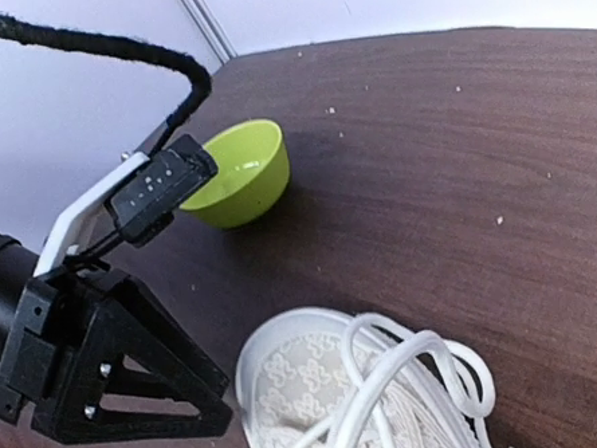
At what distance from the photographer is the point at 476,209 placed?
11.66 inches

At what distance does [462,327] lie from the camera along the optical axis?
242 mm

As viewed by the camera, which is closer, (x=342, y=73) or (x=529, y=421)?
(x=529, y=421)

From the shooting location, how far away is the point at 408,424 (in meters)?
0.165

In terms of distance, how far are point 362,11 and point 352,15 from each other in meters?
0.021

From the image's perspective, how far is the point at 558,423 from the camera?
0.179 meters

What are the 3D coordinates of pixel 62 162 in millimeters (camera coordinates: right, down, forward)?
(-381, -103, 666)

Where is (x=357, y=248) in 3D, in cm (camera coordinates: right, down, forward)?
(4.2, 1.8, 32.4)

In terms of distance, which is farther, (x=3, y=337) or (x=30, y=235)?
(x=30, y=235)

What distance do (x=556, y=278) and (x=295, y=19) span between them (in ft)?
1.931

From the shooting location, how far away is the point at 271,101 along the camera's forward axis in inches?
22.37

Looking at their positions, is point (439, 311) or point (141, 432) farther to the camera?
point (439, 311)

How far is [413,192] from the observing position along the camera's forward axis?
1.102ft

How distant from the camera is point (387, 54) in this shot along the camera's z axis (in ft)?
1.710

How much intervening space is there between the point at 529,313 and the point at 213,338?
0.220 m

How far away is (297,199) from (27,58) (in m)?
0.520

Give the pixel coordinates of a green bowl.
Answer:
(240, 172)

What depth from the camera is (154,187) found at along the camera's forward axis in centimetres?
18.8
